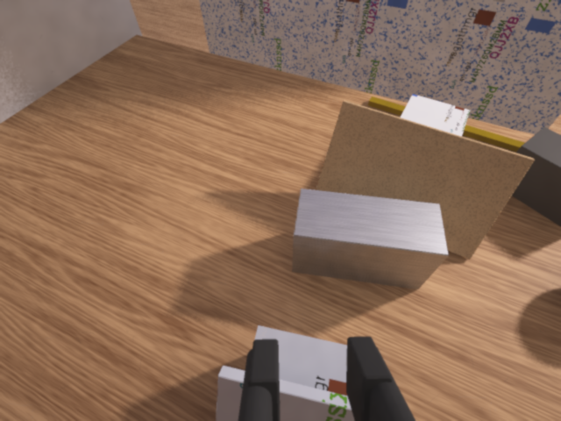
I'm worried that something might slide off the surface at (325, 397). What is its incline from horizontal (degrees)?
around 34°
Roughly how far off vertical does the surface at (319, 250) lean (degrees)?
around 0°
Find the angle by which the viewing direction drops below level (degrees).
around 54°
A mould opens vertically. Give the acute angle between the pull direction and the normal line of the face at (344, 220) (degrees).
around 0°
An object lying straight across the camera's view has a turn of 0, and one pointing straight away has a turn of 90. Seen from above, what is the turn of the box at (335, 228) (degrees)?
around 9°
